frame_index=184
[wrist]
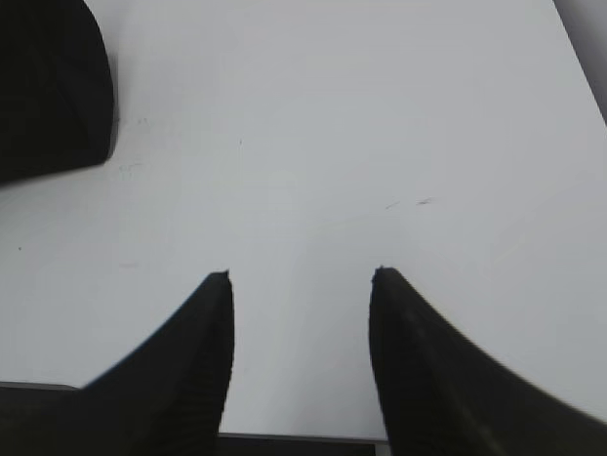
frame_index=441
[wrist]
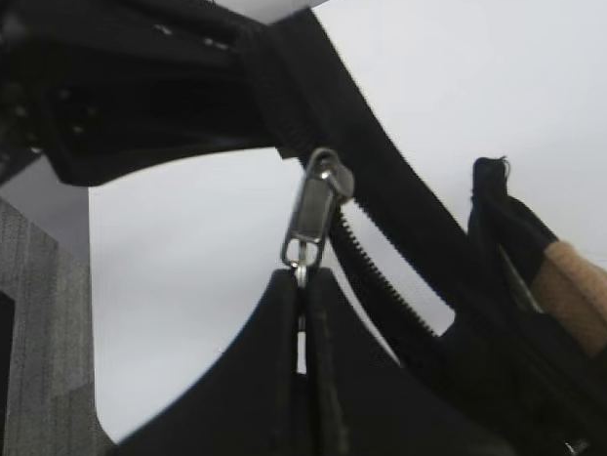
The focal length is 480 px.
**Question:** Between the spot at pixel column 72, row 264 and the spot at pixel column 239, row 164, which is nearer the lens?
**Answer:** The spot at pixel column 239, row 164.

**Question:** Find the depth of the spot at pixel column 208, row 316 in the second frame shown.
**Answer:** 14.7 in.

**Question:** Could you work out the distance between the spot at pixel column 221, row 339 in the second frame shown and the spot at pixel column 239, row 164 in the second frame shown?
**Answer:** 6.7 in.

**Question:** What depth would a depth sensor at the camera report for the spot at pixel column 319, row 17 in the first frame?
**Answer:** 19.7 in.

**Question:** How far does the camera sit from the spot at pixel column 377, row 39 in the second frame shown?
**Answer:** 19.3 in.

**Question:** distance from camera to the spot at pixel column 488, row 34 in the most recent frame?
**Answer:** 17.4 in.

